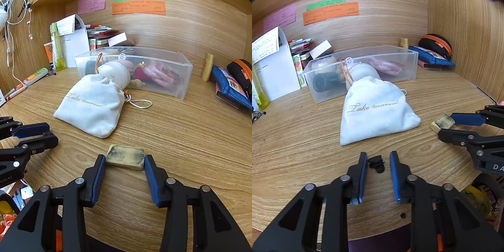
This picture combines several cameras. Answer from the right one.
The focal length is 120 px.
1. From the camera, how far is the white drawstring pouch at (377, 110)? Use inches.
6.0 in
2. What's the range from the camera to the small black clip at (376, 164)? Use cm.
11.9 cm
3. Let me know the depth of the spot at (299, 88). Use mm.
297 mm
